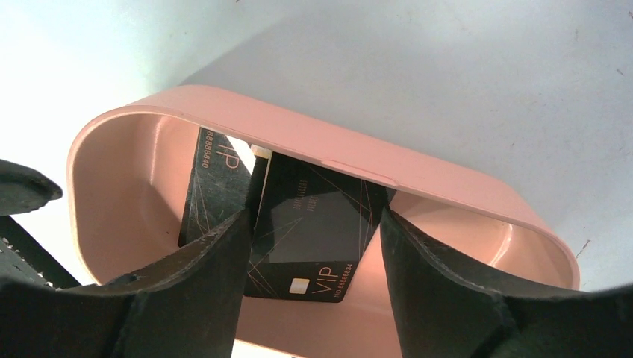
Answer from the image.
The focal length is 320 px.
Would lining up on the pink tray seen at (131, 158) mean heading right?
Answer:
No.
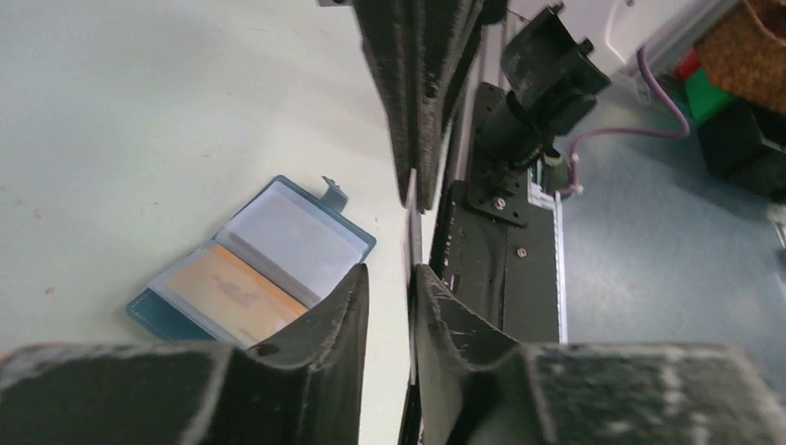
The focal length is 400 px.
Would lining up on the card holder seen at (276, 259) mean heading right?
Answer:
No.
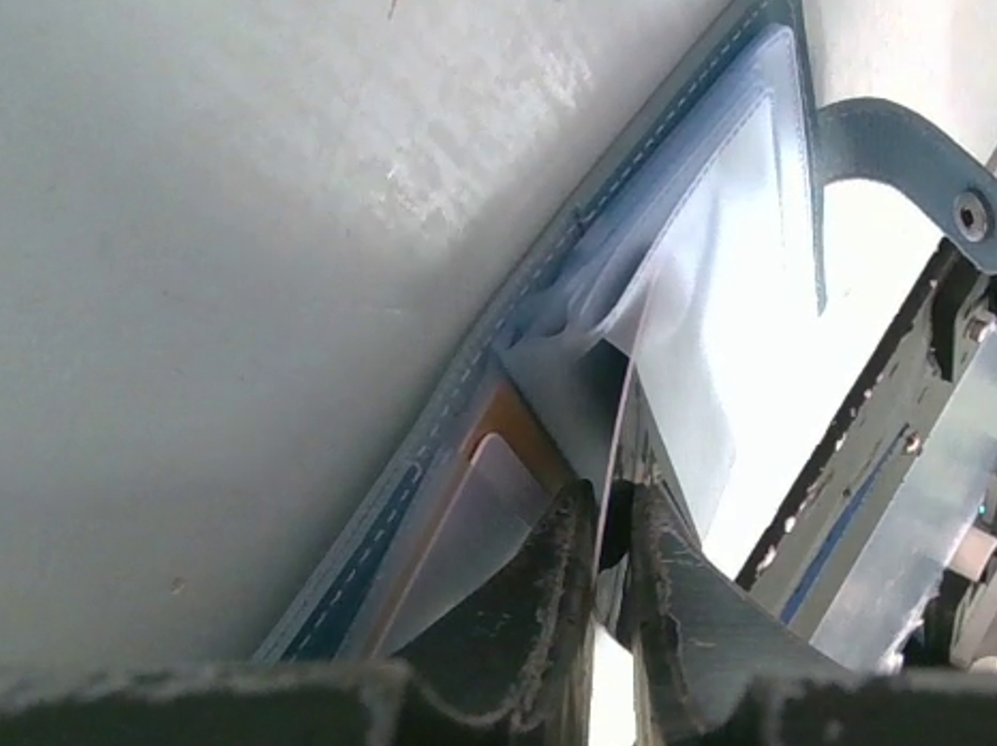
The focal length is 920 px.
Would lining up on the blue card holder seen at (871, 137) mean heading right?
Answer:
Yes.
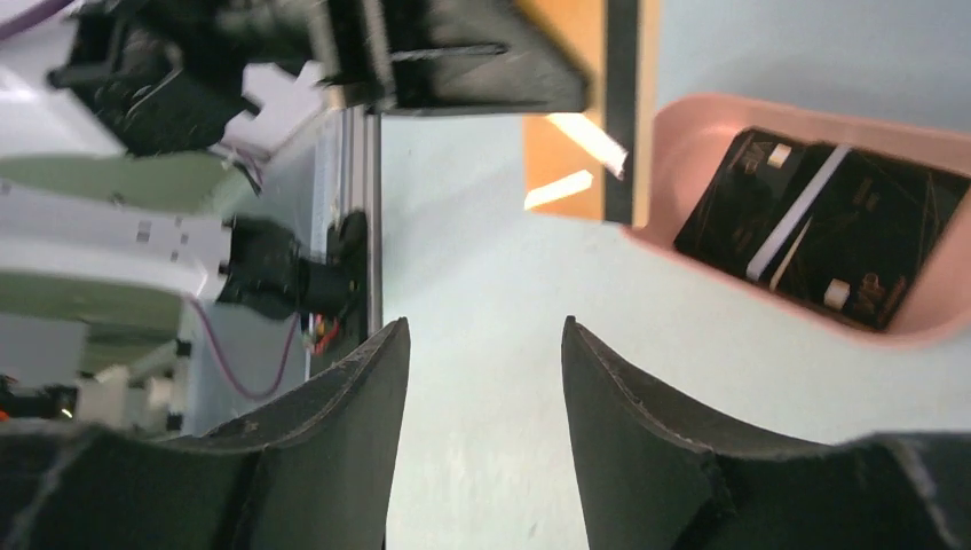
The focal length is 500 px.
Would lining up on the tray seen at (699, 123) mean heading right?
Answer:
Yes.
